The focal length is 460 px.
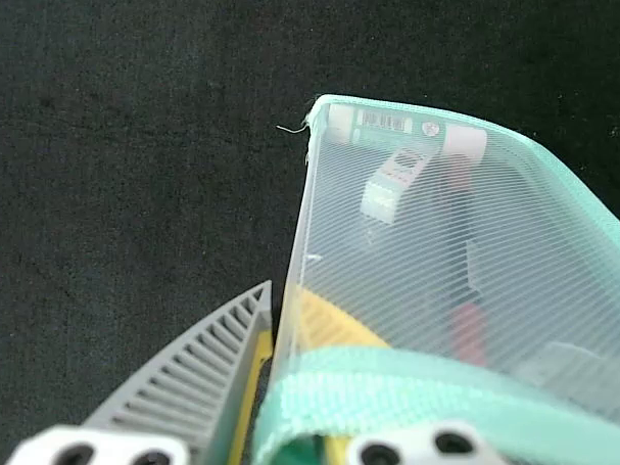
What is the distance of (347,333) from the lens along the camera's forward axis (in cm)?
10.7

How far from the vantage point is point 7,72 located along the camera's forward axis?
304 millimetres

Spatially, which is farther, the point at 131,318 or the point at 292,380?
the point at 131,318

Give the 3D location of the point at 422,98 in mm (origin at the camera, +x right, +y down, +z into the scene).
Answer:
(76, -90, 314)

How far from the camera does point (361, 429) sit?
0.081 meters

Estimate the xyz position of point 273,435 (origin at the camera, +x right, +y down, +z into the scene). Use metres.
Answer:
(-0.007, 0.037, 0.086)

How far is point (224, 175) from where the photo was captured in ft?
1.000

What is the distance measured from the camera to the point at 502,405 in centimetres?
8.7

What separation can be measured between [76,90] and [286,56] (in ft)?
0.464

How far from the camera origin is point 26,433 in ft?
0.959

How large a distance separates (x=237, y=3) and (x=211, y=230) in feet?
0.507

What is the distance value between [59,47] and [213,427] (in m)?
0.311

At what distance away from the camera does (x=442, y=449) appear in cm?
7.5

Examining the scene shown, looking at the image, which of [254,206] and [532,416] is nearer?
[532,416]

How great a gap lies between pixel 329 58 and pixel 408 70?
5.4 cm

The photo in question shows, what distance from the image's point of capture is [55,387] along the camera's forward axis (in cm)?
29.5

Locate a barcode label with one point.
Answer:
(386, 119)
